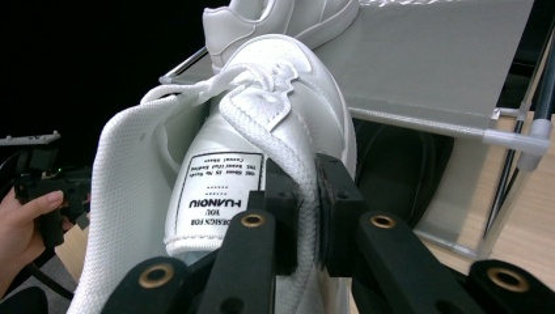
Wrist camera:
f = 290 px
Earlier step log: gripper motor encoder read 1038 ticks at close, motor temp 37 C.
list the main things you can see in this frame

shoes, rack, black gripper, a hand

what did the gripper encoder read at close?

1038 ticks

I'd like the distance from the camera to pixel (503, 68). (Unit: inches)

Close to 9.7 inches.

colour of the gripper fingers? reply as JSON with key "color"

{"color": "black"}

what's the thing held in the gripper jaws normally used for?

wearing on the foot

